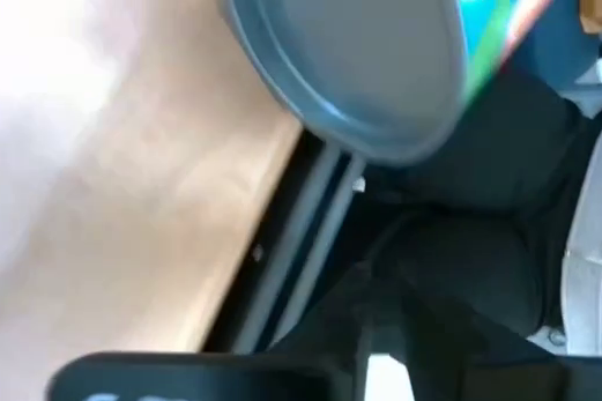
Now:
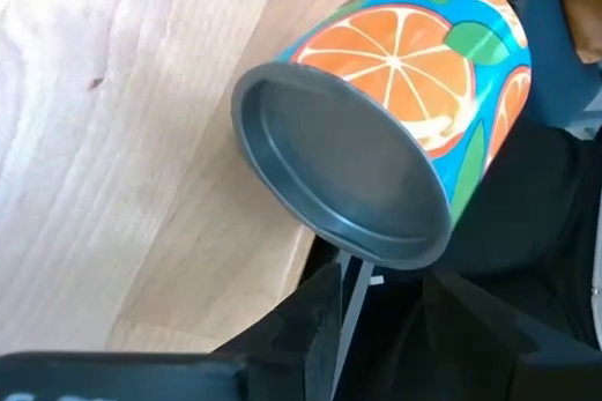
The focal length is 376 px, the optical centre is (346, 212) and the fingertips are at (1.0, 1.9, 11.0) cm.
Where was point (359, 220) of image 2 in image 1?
[348, 109]
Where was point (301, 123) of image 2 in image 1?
out of view
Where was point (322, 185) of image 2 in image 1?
[312, 66]
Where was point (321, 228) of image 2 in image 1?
[307, 115]
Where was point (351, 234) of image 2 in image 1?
[338, 124]
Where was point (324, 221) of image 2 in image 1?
[309, 107]
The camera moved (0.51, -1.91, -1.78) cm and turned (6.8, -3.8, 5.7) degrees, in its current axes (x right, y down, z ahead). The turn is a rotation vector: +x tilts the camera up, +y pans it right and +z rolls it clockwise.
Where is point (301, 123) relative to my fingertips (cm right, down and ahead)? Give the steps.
Same point in image 1: out of view, so can't triangulate
Depth ≈ 9.7 cm
Right of the camera = (x − centre x) × depth ÷ focal length = (301 − 346) × 9.7 ÷ 376 = -1.2 cm
Down from the camera = (y − centre y) × depth ÷ focal length = (123 − 212) × 9.7 ÷ 376 = -2.3 cm
Offset = (right, down, depth) − fingertips = (-1.2, -2.3, 9.7) − (1.0, 1.9, 11.0) = (-2.2, -4.2, -1.3) cm
Between the fingers? no
